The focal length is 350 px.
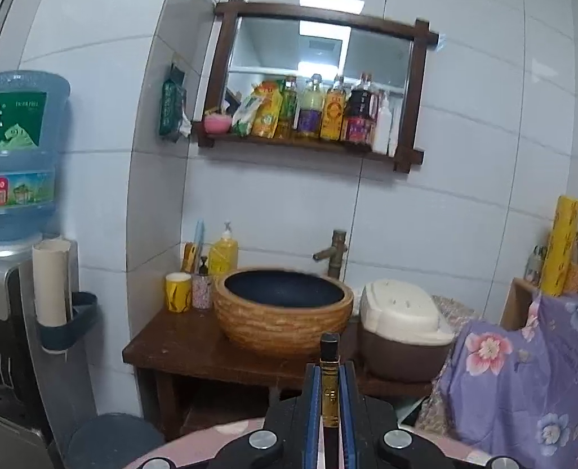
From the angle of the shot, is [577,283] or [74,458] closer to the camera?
[74,458]

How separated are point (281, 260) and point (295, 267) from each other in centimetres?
5.5

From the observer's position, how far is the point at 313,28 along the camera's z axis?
106.5cm

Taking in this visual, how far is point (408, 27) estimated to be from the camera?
1000 mm

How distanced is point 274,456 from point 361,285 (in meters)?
1.16

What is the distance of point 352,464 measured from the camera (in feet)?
0.21

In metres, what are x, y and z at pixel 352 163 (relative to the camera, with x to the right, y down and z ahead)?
(0.207, -0.240, 1.132)

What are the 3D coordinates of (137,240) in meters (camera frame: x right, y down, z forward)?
(-0.401, 0.005, 0.856)

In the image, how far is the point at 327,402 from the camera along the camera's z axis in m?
0.11

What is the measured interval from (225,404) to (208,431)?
457 mm

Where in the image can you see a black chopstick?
[330, 448]

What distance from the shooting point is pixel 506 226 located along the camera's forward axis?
113.5 cm

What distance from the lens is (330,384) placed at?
11.1 cm

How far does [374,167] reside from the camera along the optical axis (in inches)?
44.54

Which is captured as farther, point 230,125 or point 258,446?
point 230,125

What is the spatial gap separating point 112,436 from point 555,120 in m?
1.91

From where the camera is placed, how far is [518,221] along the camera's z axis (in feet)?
3.71

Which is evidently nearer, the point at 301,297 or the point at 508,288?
the point at 301,297
